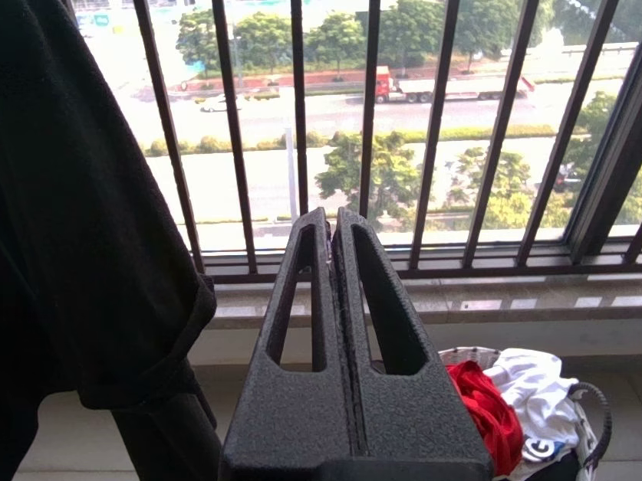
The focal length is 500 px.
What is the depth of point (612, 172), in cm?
100.6
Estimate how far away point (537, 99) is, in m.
0.91
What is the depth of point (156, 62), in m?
0.85
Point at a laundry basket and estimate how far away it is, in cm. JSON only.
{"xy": [590, 450], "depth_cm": 81.5}
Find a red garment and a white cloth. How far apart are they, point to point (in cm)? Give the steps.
Red garment: pixel (495, 417), depth ≈ 81.1 cm
White cloth: pixel (525, 371), depth ≈ 91.2 cm
Difference across the image ≈ 11.2 cm
Depth difference = 91.2 - 81.1 = 10.1 cm
Total distance = √(difference across the image² + depth difference²) = √(11.2² + 10.1²) = 15.1 cm
